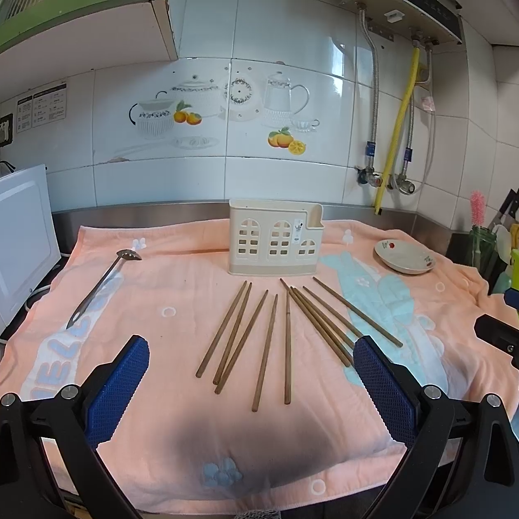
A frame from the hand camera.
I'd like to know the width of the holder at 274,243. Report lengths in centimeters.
It measures about 18.8 cm.
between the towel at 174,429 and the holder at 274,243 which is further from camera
The holder, by depth.
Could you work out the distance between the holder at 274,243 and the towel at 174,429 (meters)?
That's roughly 0.372 m.
